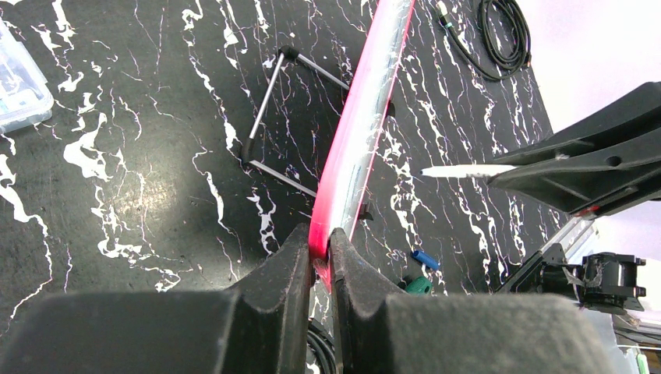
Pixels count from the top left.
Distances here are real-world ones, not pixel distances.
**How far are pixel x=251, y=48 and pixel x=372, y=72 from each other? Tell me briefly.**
My estimate is 289 mm.

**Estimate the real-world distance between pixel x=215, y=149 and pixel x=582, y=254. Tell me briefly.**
I'd say 811 mm.

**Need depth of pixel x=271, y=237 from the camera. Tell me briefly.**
Its depth is about 351 mm.

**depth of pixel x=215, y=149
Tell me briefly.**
Pixel x=215, y=149 sits about 333 mm away.

